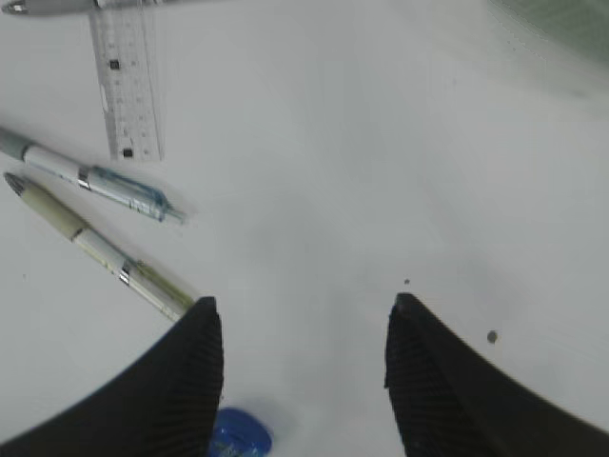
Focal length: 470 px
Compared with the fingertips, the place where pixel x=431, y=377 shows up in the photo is lower.
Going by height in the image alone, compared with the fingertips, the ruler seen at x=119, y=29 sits higher.
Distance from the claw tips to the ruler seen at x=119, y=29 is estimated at 21.0 centimeters.
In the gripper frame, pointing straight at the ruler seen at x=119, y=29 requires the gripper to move up.
